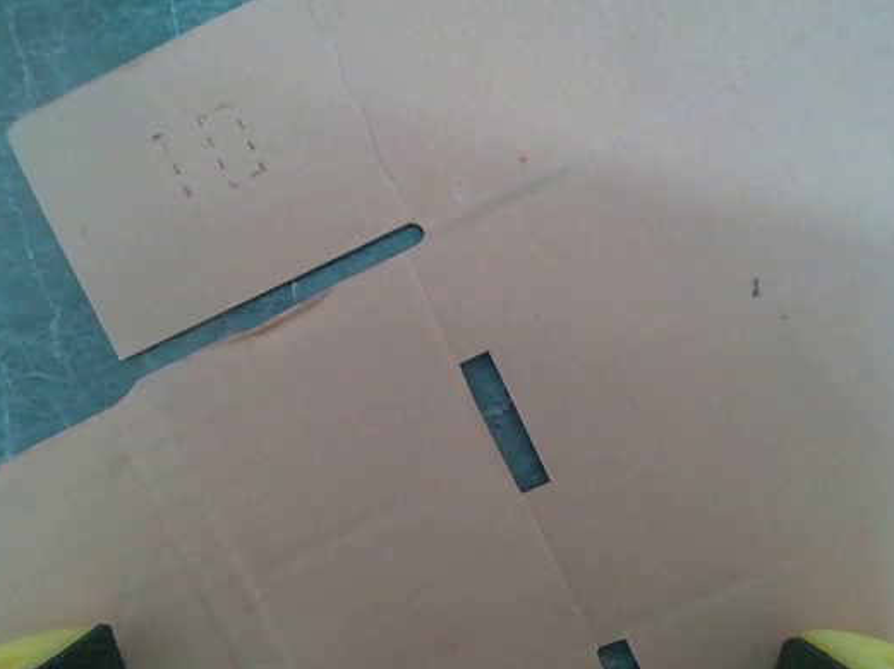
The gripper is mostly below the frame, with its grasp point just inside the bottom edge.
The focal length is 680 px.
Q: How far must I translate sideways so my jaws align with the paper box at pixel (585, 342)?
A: Right by 1.9 cm.
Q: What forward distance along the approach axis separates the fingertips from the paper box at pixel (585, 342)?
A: 2.0 cm.
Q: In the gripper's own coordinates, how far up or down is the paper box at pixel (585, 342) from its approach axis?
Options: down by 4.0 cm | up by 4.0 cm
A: up by 4.0 cm
